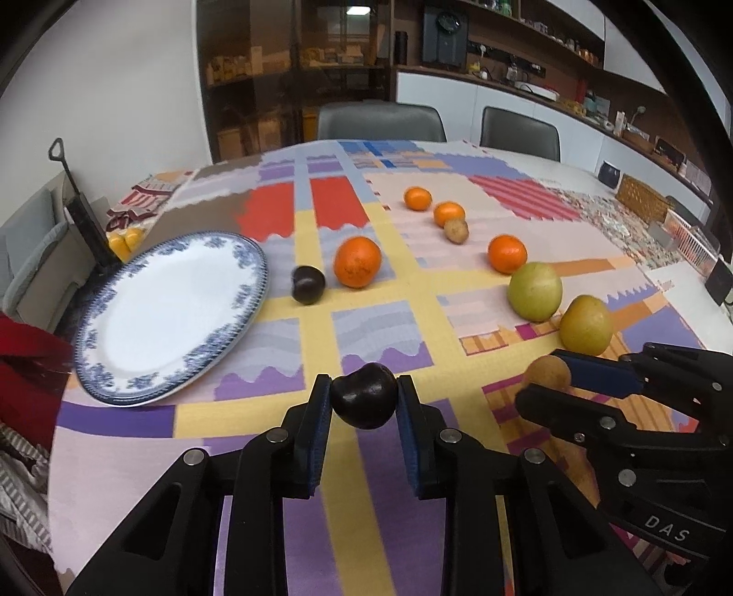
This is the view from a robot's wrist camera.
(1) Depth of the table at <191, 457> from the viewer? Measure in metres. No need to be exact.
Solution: 0.06 meters
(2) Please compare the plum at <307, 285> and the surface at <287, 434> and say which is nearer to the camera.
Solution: the surface at <287, 434>
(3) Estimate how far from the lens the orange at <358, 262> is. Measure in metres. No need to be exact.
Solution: 0.21 meters
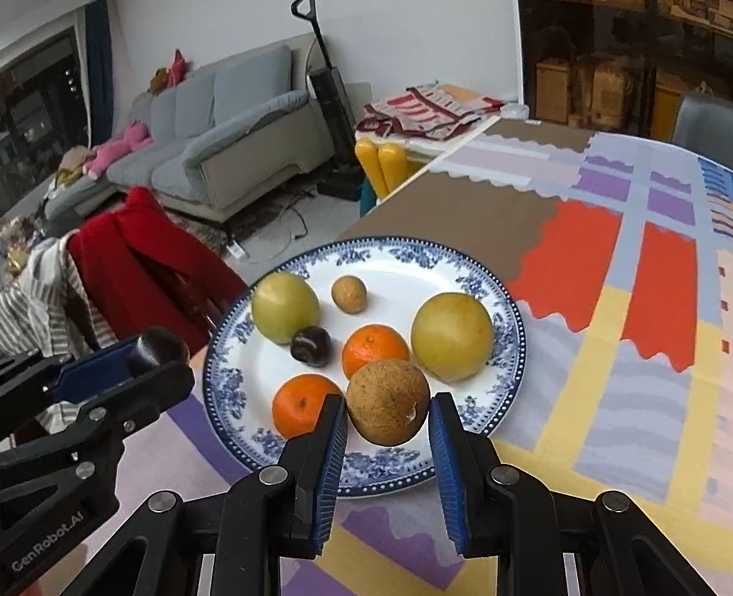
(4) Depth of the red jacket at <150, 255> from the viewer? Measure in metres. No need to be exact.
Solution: 0.41 meters
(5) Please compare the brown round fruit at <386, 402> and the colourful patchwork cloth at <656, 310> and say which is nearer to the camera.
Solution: the brown round fruit
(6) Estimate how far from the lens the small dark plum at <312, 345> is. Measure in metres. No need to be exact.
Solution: 0.23 meters
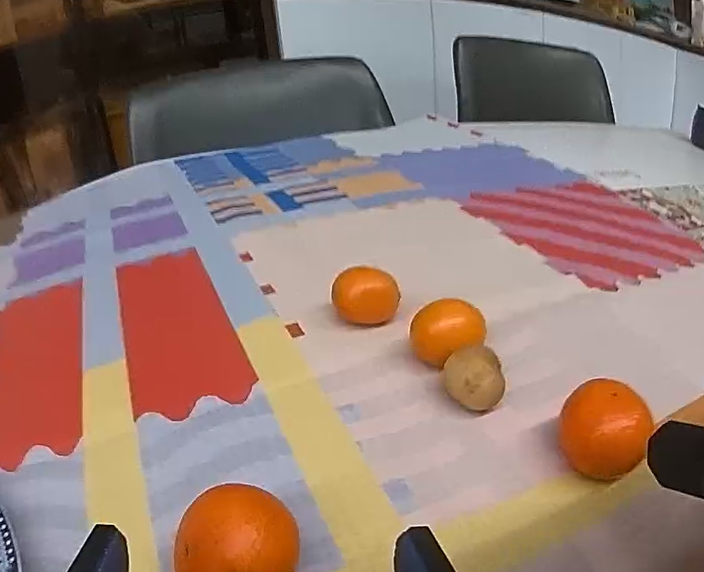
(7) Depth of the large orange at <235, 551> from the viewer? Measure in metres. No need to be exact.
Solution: 0.12 meters
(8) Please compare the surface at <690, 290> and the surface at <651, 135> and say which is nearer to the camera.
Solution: the surface at <690, 290>
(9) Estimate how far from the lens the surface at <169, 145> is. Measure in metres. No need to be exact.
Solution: 0.62 meters
